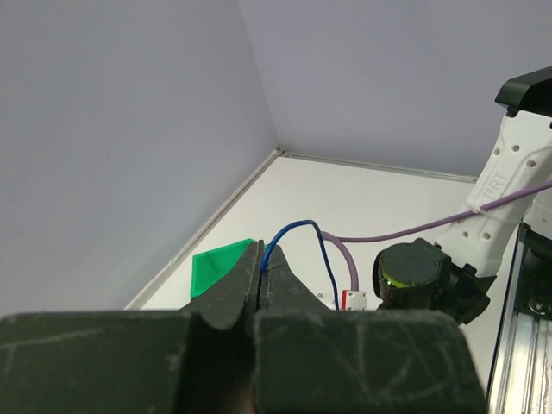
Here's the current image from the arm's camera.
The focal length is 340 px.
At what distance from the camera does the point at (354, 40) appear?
0.815 m
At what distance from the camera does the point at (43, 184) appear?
0.610 m
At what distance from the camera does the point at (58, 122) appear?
0.608 m
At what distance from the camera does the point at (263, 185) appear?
1.032 m
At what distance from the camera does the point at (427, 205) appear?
0.818 m
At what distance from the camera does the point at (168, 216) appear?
0.869 m
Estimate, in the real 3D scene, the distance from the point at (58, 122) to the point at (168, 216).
0.336 m
